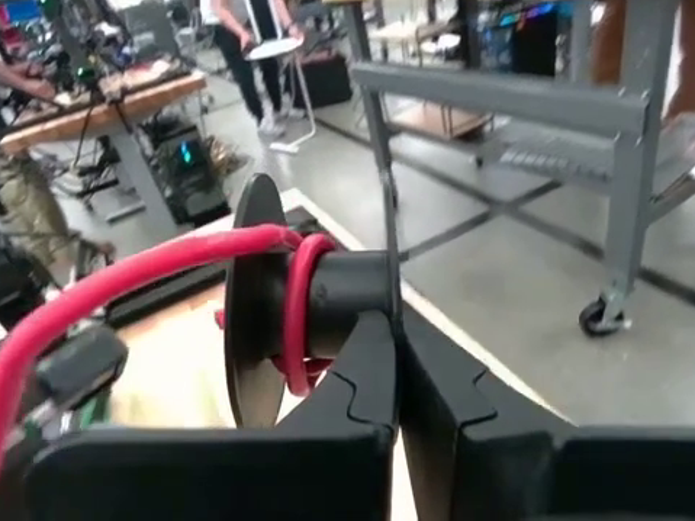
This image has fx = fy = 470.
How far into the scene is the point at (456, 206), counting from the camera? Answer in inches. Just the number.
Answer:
88
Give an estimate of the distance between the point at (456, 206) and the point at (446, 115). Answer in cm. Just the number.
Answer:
53
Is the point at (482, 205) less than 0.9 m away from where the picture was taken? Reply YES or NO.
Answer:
NO
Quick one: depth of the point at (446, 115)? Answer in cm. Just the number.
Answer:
182
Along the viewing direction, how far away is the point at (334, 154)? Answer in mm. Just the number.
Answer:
3201
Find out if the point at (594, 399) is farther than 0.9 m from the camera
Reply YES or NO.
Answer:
YES
